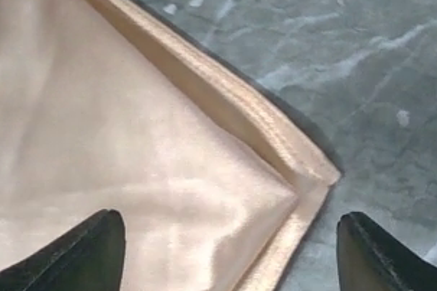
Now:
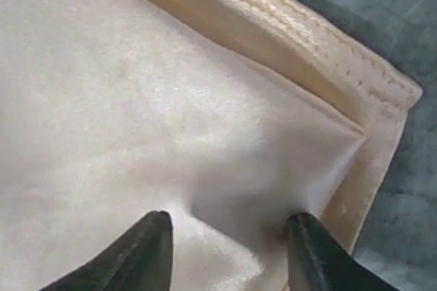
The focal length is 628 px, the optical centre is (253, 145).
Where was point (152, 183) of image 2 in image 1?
[144, 212]
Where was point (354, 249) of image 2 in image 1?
[280, 281]
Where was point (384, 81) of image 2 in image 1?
[317, 163]
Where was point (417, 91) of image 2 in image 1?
[337, 173]
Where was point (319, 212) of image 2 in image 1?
[259, 248]
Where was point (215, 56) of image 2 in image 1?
[209, 130]
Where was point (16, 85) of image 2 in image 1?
[57, 128]
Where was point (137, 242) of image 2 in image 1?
on the gripper
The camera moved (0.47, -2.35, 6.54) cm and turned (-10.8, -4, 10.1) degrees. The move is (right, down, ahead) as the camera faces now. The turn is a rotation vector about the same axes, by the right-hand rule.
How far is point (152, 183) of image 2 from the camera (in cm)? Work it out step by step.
Same point in image 1: (144, 212)
Lens distortion: small
Without the rotation = (144, 212) rotated by (10.8, 4, -10.1) degrees = (192, 108)
Parallax in y = 108 - 183 = -75 px
Pixels from centre = 108 - 145 = -37 px
Depth = (focal length × move down - pixels from centre × move ahead) / parallax = (628 × (-2.35) - (-37) × 6.54) / (-75) = (-1475.8 - (-241.98)) / (-75) = -1233.82 / (-75) = 16.5 cm
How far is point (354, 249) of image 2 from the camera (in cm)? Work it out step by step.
Same point in image 1: (280, 281)
Lens distortion: small
Without the rotation = (280, 281) rotated by (10.8, 4, -10.1) degrees = (336, 151)
Parallax in y = 151 - 249 = -98 px
Pixels from centre = 151 - 145 = 6 px
Depth = (focal length × move down - pixels from centre × move ahead) / parallax = (628 × (-2.35) - 6 × 6.54) / (-98) = (-1475.8 - 39.24) / (-98) = -1515.04 / (-98) = 15.5 cm
